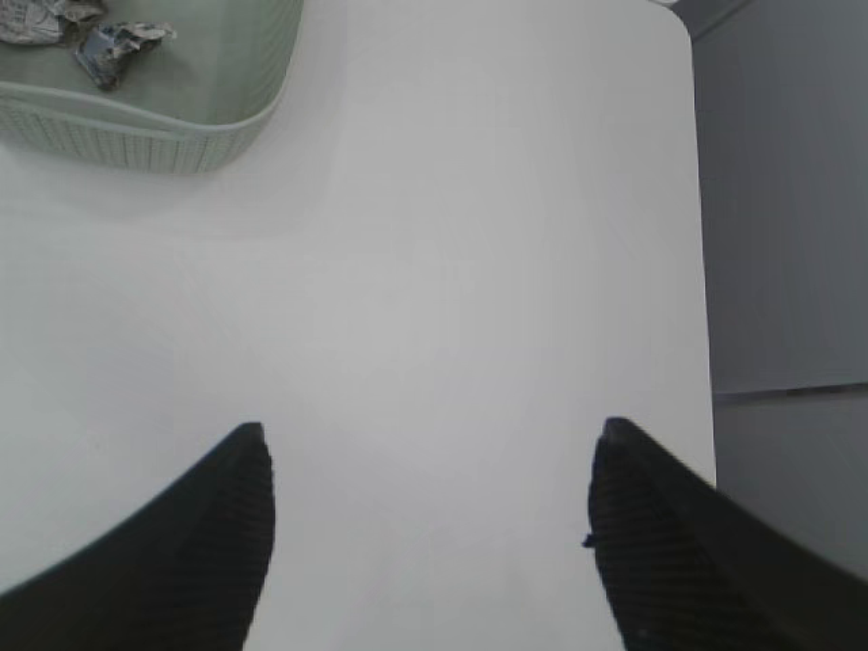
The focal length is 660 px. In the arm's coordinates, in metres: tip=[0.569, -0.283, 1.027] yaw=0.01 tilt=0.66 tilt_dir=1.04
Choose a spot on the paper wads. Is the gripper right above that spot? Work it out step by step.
Paper wads: at (114, 42)
Where the gripper would land: (248, 406)
Error right in the image: about -0.070 m
Error up in the image: about 0.178 m
Image right, in the arm's axes = (cos(yaw), sin(yaw)) = (cos(0.01), sin(0.01)) = (1.000, 0.010)
Image up, in the arm's axes = (-sin(yaw), cos(yaw)) = (-0.010, 1.000)
Move = error right * image right + error up * image up = -0.070 * (1.000, 0.010) + 0.178 * (-0.010, 1.000) = (-0.072, 0.177) m
New position = tip + move = (0.569, -0.283) + (-0.072, 0.177) = (0.497, -0.106) m
Length of the move = sqrt((-0.072)^2 + 0.177^2) = 0.191 m
Lined up (within 0.02 m)? 0.191 >= 0.02, so no
